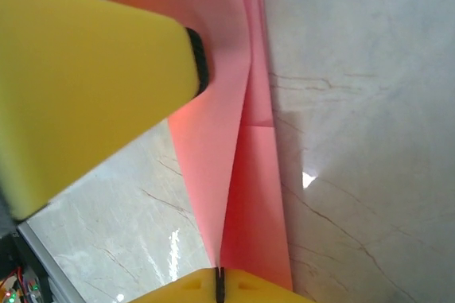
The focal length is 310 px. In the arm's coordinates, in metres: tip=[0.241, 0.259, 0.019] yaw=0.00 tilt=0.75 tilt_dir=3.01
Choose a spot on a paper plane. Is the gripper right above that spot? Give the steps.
Paper plane: at (256, 182)
Going straight down, the gripper lands at: (239, 271)
Error right in the picture ≈ 0.005 m
Error up in the picture ≈ 0.032 m
Picture right, in the arm's axes = (cos(yaw), sin(yaw)) = (cos(0.00), sin(0.00)) = (1.000, 0.000)
Picture up, in the arm's axes = (-sin(yaw), cos(yaw)) = (0.000, 1.000)
Move = error right × picture right + error up × picture up = 0.005 × (1.000, 0.000) + 0.032 × (0.000, 1.000) = (0.005, 0.032) m
Goal = tip + move = (0.241, 0.259) + (0.005, 0.032) = (0.246, 0.291) m
Distance to move = √(0.005² + 0.032²) = 0.032 m
Lined up (within 0.02 m)? 0.032 ≥ 0.02, so no
